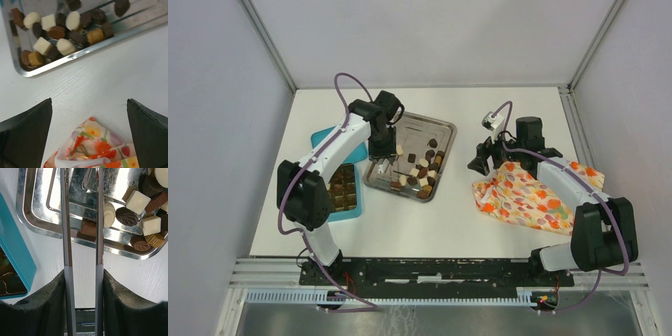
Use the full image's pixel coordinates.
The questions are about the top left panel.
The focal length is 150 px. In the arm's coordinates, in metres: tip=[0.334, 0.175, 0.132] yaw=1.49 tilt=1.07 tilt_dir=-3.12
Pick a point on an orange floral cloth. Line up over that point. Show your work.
Orange floral cloth: pixel (97, 147)
Spot straight below the gripper: (102, 106)
Gap right in the picture ≈ -0.010 m
Gap up in the picture ≈ -0.067 m
Picture right, in the arm's axes = (cos(yaw), sin(yaw)) = (cos(1.49), sin(1.49)) = (0.081, 0.997)
Picture up, in the arm's axes = (-sin(yaw), cos(yaw)) = (-0.997, 0.081)
Move = gap right × picture right + gap up × picture up = -0.010 × (0.081, 0.997) + (-0.067) × (-0.997, 0.081) = (0.066, -0.015) m
Target = tip + move = (0.334, 0.175) + (0.066, -0.015) = (0.400, 0.160) m
Distance to move = √(0.066² + (-0.015)²) = 0.068 m
Lined up before the move (within 0.02 m)? 0.068 ≥ 0.02, so no
